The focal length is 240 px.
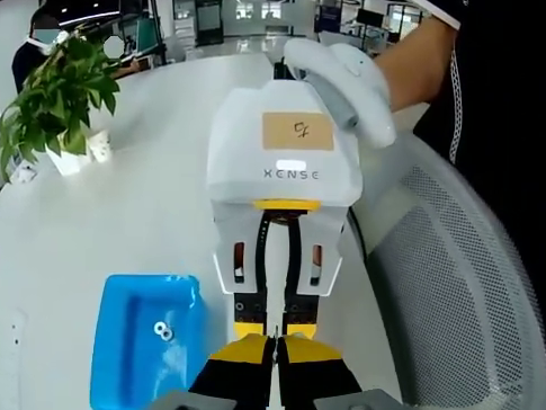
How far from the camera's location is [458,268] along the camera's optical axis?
0.673 ft

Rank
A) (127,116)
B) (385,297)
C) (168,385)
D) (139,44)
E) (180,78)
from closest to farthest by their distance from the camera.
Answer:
(168,385) → (385,297) → (127,116) → (180,78) → (139,44)

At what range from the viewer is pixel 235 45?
4.109 metres

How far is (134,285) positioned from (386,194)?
14.49 inches

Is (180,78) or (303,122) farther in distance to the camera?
(180,78)

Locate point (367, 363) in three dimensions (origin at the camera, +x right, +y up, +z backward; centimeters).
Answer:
(10.9, -17.7, -21.1)

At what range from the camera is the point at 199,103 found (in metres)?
0.700

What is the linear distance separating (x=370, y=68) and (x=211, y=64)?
1359 millimetres

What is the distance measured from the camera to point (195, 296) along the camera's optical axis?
227 millimetres

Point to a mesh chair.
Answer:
(461, 294)

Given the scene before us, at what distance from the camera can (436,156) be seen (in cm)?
24.7

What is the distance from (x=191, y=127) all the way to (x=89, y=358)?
552 millimetres

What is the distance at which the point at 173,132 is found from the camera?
1.840ft

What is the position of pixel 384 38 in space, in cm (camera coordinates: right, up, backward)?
(243.7, 378.0, -390.5)

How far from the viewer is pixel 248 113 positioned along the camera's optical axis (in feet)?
0.285

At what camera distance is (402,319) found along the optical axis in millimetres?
252

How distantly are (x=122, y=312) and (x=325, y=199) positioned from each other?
0.285 m
